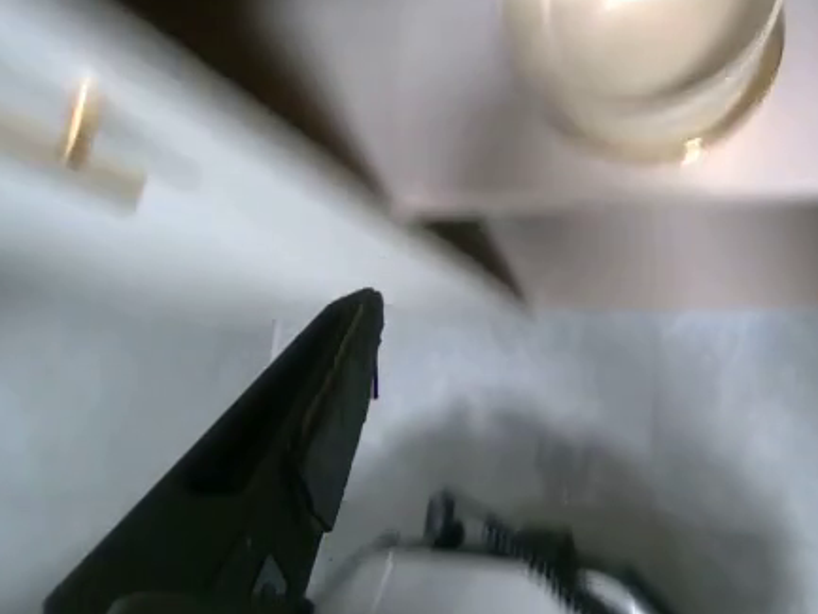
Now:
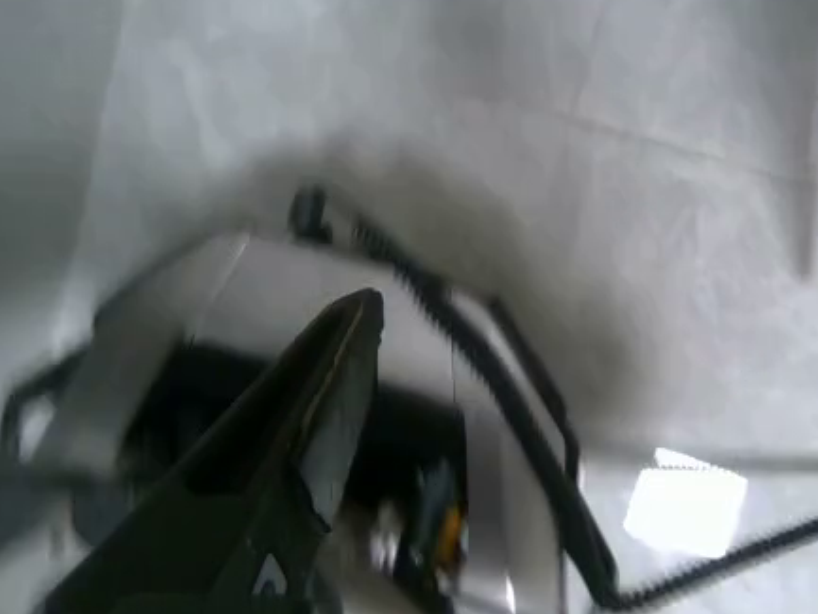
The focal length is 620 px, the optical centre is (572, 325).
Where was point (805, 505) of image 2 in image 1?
out of view
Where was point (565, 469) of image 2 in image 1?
out of view
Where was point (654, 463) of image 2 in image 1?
out of view
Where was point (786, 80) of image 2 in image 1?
out of view
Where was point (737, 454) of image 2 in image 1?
out of view
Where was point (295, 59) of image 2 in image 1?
[387, 516]
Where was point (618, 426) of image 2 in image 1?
out of view
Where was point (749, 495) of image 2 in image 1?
out of view
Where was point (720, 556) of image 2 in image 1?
out of view
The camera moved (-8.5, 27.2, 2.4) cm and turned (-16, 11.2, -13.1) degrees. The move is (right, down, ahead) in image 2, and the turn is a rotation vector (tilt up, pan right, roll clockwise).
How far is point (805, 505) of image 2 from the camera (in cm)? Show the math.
In image 1: out of view, so can't triangulate
Depth ≈ 75.8 cm
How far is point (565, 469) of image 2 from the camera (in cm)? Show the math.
In image 1: out of view, so can't triangulate
Depth ≈ 51.5 cm
